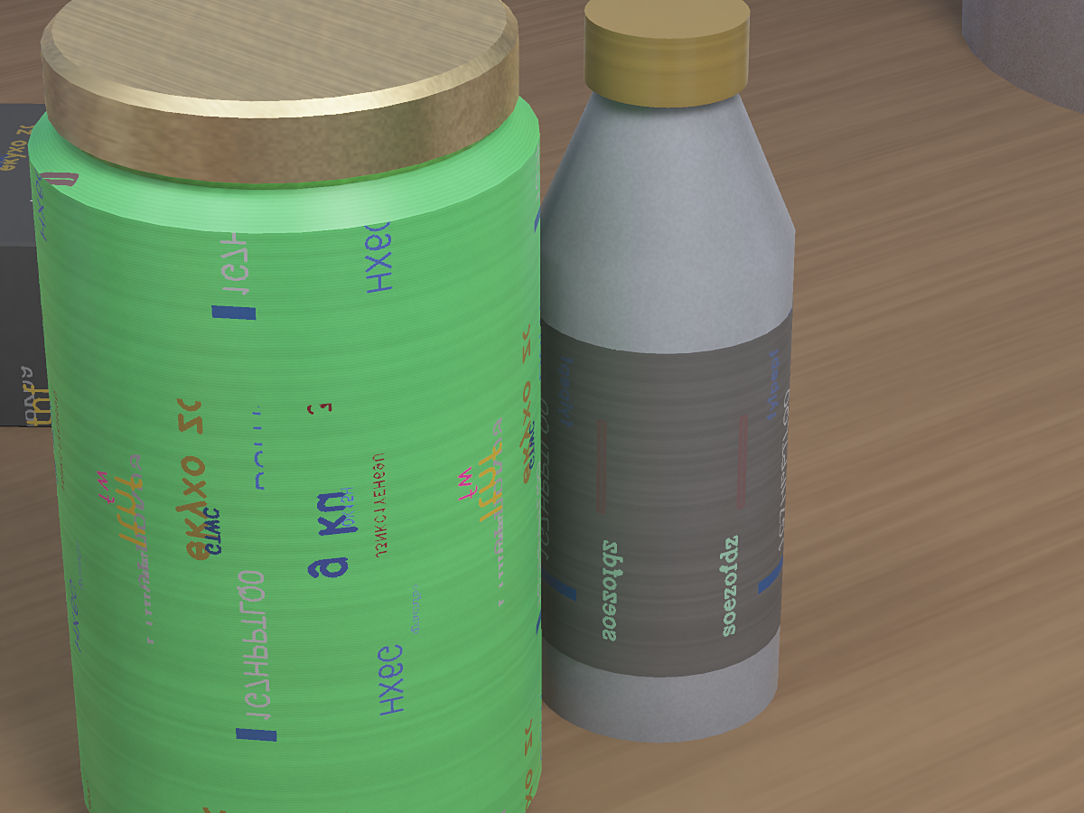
**Question:** How far away from the viewer does the bottle at (663, 385) sit, in cm? Answer in a sentence.
**Answer:** Seen from the camera, the bottle at (663, 385) lies at a depth of 55.0cm.

**Question:** What depth would a depth sensor at the camera report for the jar at (295, 401), in cm? Tell me briefly.
**Answer:** The depth of the jar at (295, 401) is 48.6cm.

**Question:** Compute the depth of the spot at pixel (726, 53) in camera coordinates. Answer in cm. Answer in a sentence.
**Answer:** The distance from the camera to the spot at pixel (726, 53) is 53.6cm.

**Question:** Depth check: which is nearer the camera, the spot at pixel (490, 255) or the spot at pixel (546, 172)? Answer in a sentence.
**Answer:** The nearer to the camera, of the spot at pixel (490, 255) and the spot at pixel (546, 172), is the spot at pixel (490, 255).

**Question:** Distance of the spot at pixel (636, 241) from the lens, in cm? Tell me briefly.
**Answer:** The camera depth at the spot at pixel (636, 241) is 54.2cm.

**Question:** What is the distance between the camera and the spot at pixel (294, 0), in cm? Answer in a sentence.
**Answer:** The camera is separated from the spot at pixel (294, 0) by 51.1cm.

